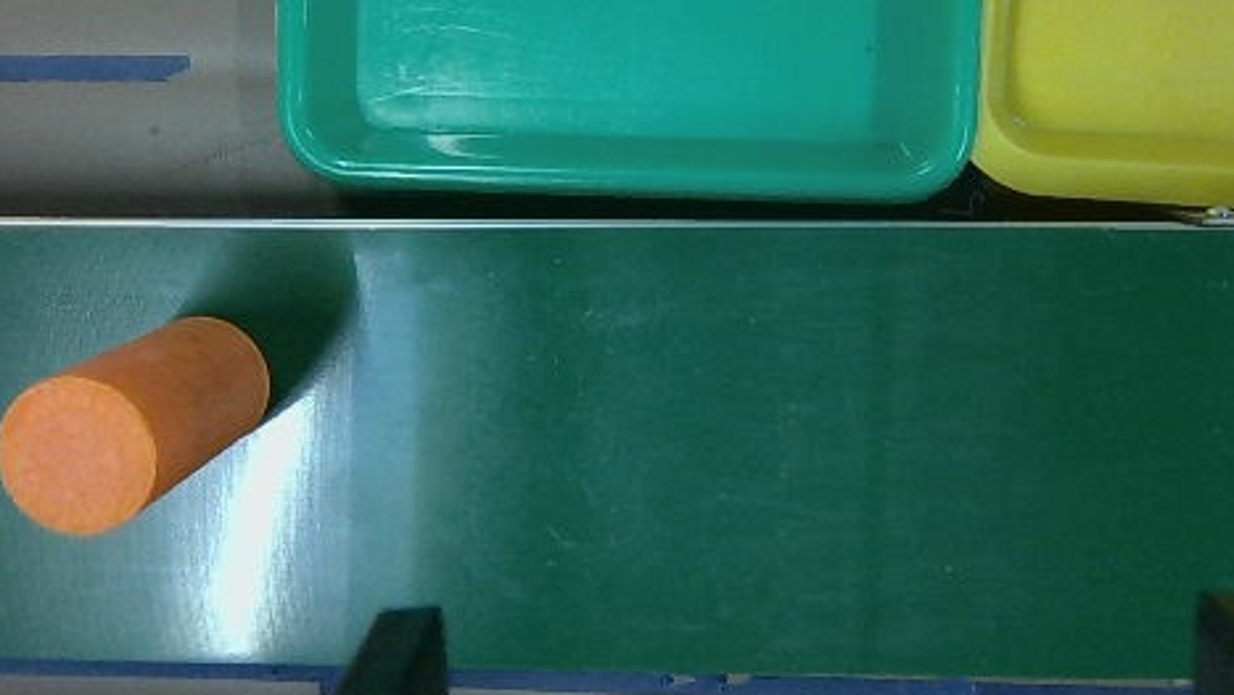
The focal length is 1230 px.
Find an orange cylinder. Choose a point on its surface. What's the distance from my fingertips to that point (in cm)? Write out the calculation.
Where the fingertips would meet: at (811, 627), depth ≈ 16.0 cm
Orange cylinder: at (109, 434), depth ≈ 33.1 cm
Forward = object depth − fingertip depth = 33.1 − 16.0 = 17.1 cm
Right of the fingertips ≈ -17.7 cm
Down from the fingertips ≈ 1.0 cm
Distance = √(forward² + right² + down²) = √(17.1² + (-17.7)² + 1.0²) = 24.6 cm
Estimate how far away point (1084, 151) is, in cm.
44.0
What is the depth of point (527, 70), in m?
0.463
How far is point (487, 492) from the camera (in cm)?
40.8
